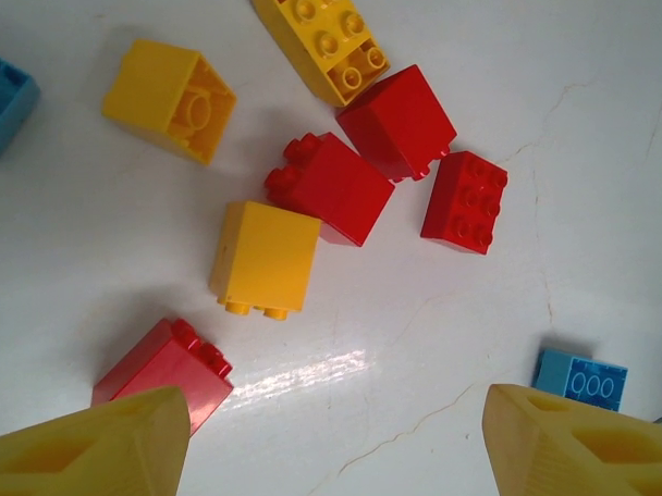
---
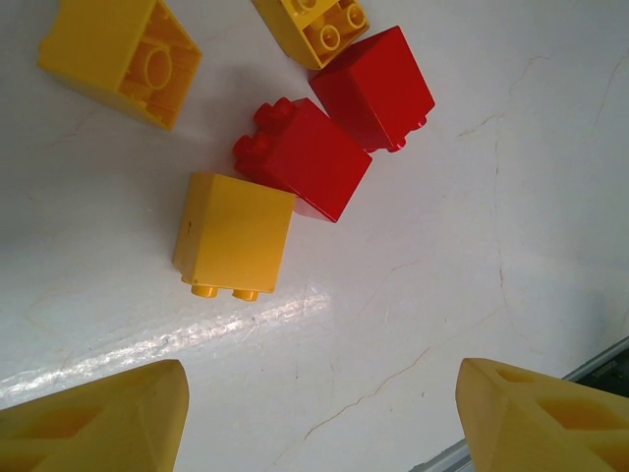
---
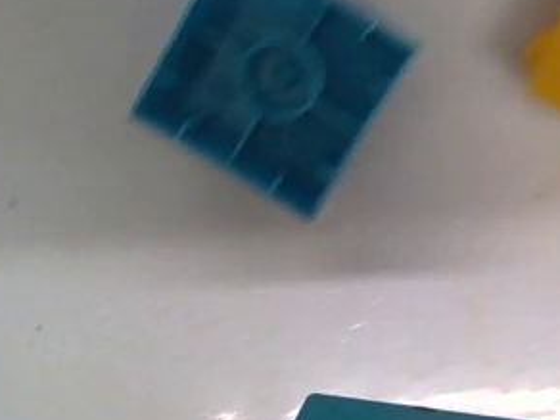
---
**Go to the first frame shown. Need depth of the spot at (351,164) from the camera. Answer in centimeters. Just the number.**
17.6

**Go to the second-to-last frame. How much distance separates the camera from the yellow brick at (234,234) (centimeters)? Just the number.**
13.4

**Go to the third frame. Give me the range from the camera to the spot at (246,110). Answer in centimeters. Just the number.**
12.2

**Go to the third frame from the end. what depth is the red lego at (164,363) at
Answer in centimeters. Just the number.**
14.8

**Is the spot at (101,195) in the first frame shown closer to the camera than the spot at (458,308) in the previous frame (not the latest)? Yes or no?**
yes

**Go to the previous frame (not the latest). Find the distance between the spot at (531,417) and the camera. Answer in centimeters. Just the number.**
6.4

